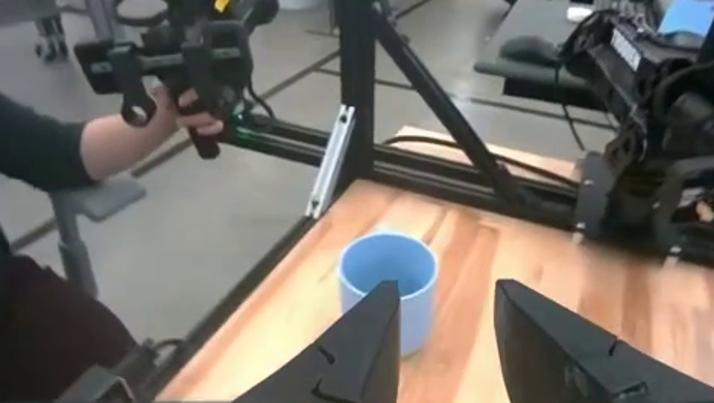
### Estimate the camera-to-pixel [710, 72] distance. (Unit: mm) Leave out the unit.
399

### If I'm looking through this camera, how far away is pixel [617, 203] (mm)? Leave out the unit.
569

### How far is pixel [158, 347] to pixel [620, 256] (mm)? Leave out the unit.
504

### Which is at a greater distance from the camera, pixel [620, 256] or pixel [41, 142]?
pixel [41, 142]

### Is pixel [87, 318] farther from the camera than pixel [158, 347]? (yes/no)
Yes.

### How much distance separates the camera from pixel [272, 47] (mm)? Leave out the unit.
3828

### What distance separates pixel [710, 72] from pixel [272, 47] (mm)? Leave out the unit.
3704

